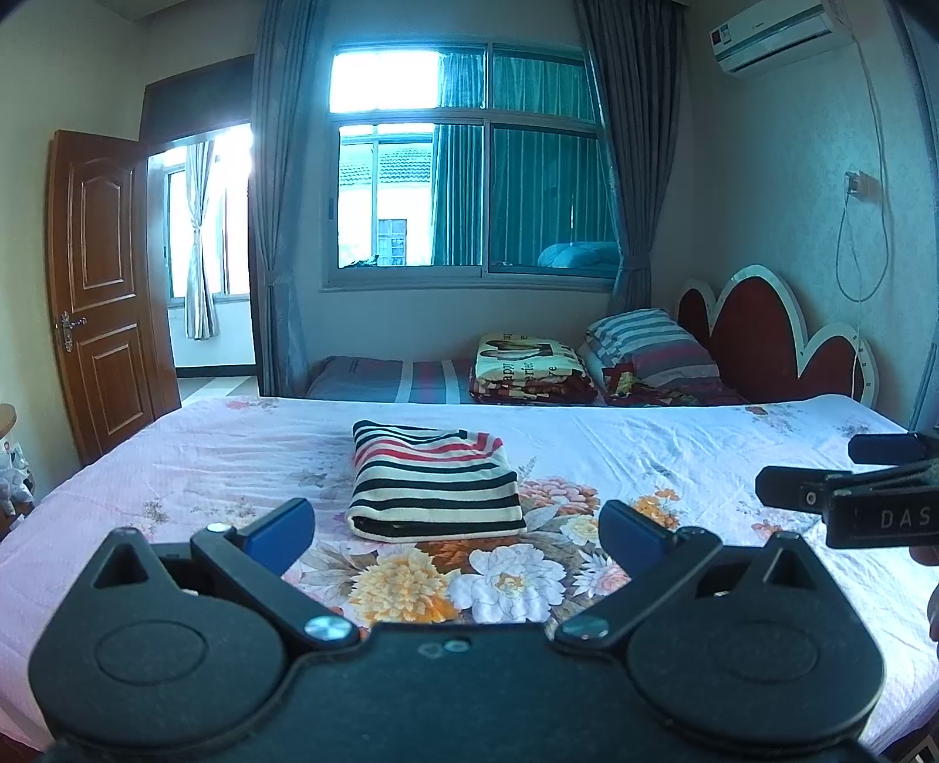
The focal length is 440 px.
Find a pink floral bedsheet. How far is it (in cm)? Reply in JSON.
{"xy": [646, 458], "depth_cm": 69.7}
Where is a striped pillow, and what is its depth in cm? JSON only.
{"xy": [652, 347], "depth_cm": 168.3}
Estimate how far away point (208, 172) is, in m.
2.94
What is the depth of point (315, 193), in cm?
190.4
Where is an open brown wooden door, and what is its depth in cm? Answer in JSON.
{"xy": [106, 282], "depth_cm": 160.3}
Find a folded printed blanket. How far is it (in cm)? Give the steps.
Location: (529, 367)
Edge pixels: (472, 368), (586, 370)
Size in the image = √((586 - 472)² + (370 - 368)²) = 114 px
Physical size ≈ 44.8 cm
Distance = focal length × physical size / size in the image = 440 × 44.8 / 114 = 172.9 cm
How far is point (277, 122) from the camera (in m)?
1.61
